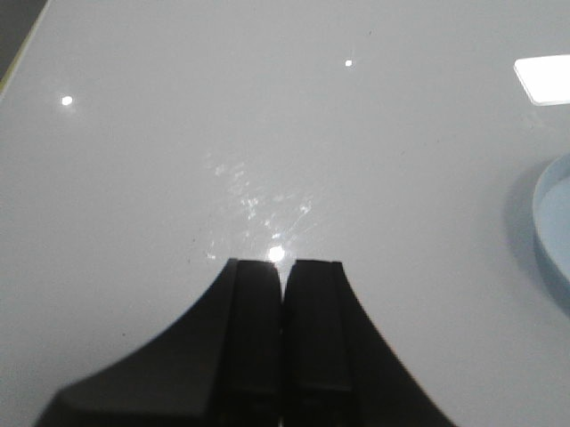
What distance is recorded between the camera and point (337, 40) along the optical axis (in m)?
0.56

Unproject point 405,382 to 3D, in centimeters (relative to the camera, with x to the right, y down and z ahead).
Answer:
(2.0, 3.1, 7.3)

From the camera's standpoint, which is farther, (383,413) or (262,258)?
(262,258)

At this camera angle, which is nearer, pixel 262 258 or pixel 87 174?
pixel 262 258

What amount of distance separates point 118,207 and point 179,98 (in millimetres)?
162

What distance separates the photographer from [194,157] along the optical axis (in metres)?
0.46

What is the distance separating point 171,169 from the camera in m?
0.45

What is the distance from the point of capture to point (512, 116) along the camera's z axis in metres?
0.46

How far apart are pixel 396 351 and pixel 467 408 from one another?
0.183 feet

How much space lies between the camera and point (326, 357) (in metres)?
0.08

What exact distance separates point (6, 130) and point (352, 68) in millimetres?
410

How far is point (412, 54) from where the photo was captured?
53.2cm

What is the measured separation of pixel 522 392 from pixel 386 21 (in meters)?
0.46

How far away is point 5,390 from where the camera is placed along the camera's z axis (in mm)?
326

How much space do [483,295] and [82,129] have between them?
1.449ft

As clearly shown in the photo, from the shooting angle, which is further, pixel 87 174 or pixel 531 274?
pixel 87 174

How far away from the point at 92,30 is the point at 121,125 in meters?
0.22

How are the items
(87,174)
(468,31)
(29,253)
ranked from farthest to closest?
(468,31) → (87,174) → (29,253)

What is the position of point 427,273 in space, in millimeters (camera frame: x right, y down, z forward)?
(115, 65, 356)

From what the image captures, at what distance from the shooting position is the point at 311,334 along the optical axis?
85mm

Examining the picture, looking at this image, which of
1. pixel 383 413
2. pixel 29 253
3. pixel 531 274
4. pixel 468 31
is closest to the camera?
pixel 383 413

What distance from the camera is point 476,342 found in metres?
0.32

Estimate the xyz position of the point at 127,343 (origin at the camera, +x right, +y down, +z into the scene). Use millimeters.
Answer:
(-122, 116, 340)
